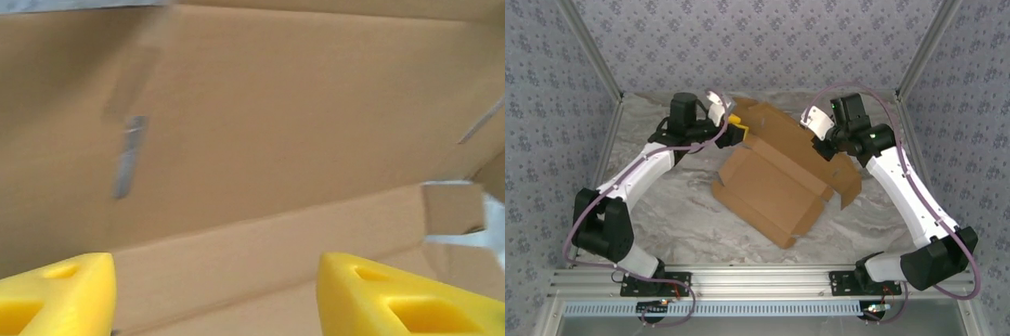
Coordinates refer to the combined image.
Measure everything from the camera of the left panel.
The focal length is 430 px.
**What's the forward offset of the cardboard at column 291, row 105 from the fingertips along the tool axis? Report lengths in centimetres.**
12.3 centimetres

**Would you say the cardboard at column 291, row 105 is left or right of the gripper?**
right

